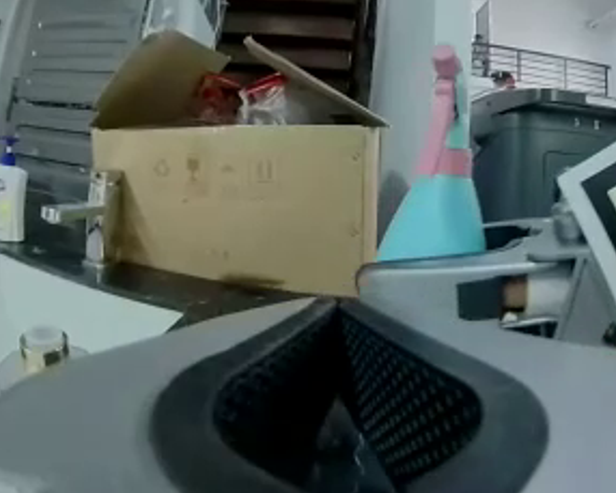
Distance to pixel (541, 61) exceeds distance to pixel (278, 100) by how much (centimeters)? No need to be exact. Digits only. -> 448
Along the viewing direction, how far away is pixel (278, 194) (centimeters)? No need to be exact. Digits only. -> 50
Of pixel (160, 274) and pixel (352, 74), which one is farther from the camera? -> pixel (352, 74)
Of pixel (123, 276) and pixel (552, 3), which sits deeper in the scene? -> pixel (552, 3)
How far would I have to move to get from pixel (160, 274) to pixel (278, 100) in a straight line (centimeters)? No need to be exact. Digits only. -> 44
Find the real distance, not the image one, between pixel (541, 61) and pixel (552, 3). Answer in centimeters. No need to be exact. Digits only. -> 134
